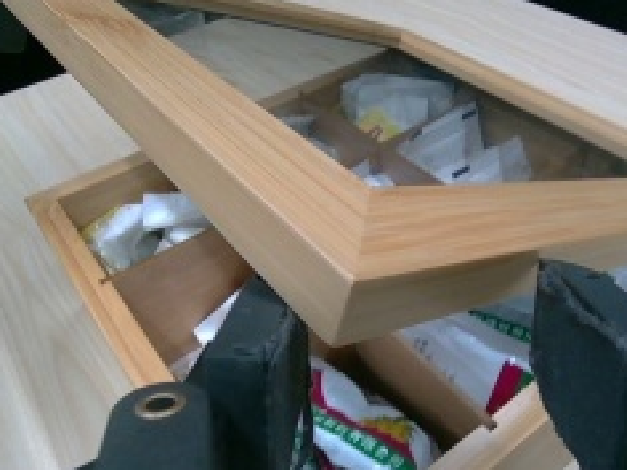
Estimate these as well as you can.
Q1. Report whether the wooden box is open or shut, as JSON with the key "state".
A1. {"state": "open"}

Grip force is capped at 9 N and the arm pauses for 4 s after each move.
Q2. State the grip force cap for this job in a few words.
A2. 9 N

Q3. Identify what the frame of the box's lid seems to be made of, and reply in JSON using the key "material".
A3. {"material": "wood"}

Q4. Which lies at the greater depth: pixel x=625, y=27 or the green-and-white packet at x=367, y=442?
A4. Looks like pixel x=625, y=27.

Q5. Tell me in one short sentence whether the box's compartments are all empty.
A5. No, there are packets in the compartments.

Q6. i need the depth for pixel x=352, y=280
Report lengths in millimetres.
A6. It's roughly 74 mm from the lens.

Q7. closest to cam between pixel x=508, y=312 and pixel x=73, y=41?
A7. Pixel x=73, y=41, by the look of it.

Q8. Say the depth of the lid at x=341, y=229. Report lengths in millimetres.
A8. 84 mm from the camera.

